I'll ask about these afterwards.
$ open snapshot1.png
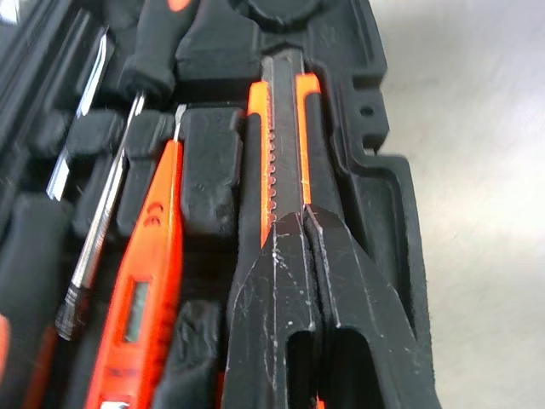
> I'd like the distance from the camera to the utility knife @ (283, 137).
about 11.9 centimetres
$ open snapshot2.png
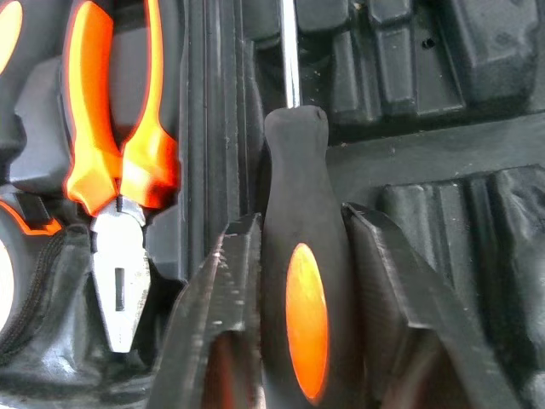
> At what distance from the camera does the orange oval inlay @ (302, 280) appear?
about 7.3 centimetres
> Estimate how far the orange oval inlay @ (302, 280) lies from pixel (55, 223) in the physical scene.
about 10.5 centimetres
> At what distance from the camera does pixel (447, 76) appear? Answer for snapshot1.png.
about 14.9 centimetres
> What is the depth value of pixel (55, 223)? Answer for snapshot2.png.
about 12.8 centimetres
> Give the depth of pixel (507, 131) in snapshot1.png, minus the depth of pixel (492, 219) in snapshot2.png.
4.2 centimetres
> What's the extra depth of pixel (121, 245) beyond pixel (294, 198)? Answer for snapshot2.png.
about 3.7 centimetres
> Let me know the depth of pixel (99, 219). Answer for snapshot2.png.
about 12.1 centimetres
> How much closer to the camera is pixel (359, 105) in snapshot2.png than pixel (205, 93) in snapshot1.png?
3.7 centimetres
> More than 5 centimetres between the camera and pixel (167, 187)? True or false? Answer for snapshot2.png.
true
